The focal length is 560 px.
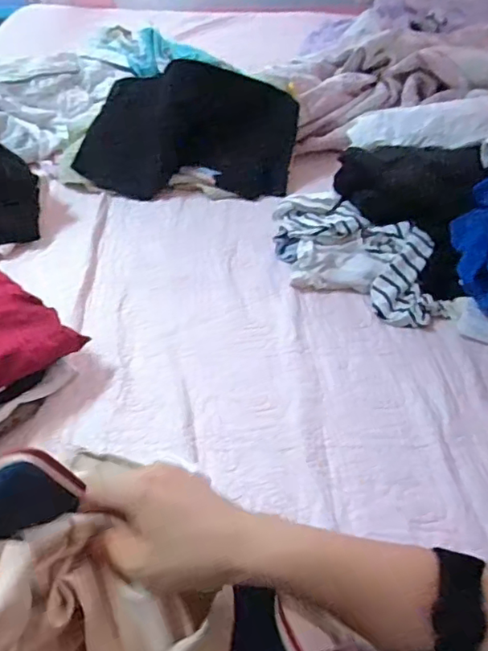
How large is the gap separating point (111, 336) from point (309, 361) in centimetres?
22.5

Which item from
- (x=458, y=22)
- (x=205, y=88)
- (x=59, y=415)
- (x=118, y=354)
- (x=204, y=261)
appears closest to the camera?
(x=59, y=415)

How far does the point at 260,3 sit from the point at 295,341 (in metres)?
1.65

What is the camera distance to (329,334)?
663 mm

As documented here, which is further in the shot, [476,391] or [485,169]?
[485,169]

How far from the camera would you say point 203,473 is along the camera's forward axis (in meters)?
0.51

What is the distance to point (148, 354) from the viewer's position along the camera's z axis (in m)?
0.62

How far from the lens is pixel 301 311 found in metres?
0.69

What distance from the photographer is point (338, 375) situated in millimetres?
609

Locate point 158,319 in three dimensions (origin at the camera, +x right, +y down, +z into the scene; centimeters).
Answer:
(-10.2, -0.7, 66.3)

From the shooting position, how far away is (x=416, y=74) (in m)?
1.11

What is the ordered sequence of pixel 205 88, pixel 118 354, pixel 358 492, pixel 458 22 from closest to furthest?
pixel 358 492, pixel 118 354, pixel 205 88, pixel 458 22

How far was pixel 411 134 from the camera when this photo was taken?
2.929 feet

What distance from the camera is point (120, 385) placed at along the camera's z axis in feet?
1.91

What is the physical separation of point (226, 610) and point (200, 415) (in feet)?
0.75

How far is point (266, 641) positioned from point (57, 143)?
0.86m

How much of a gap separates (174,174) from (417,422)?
0.57m

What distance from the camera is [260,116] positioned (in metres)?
0.91

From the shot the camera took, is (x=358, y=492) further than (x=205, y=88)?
No

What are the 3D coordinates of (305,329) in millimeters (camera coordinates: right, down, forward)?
(72, 4, 662)

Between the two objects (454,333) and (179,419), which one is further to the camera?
(454,333)

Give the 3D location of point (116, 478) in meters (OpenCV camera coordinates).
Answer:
(-0.078, 0.094, 0.343)

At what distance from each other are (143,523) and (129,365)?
0.29 m
